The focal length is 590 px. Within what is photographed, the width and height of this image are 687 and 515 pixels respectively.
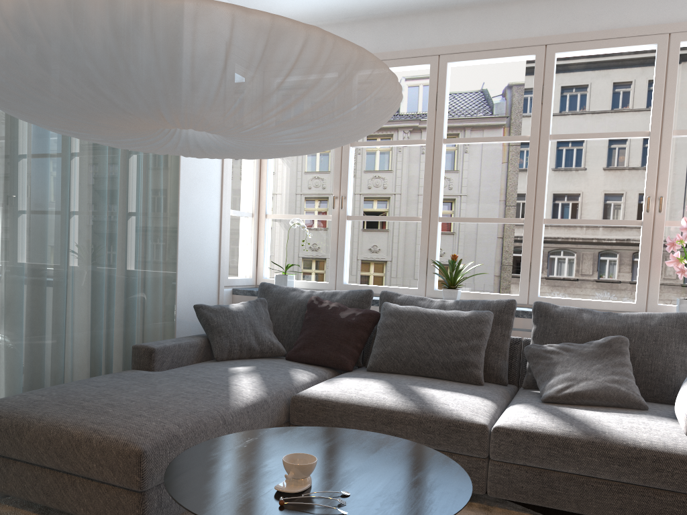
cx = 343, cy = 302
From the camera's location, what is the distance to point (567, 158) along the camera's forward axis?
54.9 meters

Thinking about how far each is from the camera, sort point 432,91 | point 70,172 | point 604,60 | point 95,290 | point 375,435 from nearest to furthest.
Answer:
point 375,435
point 70,172
point 95,290
point 432,91
point 604,60

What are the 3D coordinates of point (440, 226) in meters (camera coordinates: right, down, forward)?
(6.17, -4.78, 37.73)

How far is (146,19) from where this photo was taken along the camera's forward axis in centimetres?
133

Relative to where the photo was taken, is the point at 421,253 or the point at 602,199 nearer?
the point at 421,253

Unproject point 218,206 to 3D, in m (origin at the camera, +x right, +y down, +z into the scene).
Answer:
(-0.88, -0.67, 4.17)

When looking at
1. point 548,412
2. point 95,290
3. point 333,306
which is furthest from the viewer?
point 333,306

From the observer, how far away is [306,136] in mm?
1940

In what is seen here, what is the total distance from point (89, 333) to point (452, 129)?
59771 millimetres

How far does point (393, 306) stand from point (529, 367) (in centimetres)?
83

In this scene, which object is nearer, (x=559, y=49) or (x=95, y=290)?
(x=95, y=290)

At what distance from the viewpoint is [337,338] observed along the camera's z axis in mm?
3470

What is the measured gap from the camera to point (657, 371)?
9.58 feet

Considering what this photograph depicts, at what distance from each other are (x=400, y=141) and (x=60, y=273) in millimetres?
2381

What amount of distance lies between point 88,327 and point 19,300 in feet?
1.46

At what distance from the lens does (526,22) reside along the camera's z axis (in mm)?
3788

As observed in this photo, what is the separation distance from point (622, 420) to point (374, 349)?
1343 millimetres

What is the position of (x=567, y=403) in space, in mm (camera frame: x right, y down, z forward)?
(1040, 471, 2757)

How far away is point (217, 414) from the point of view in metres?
2.41

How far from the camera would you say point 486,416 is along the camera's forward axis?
8.56 ft

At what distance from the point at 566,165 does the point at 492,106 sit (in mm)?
9136

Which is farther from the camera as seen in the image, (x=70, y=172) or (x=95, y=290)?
(x=95, y=290)

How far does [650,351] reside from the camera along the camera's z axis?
2.96 m
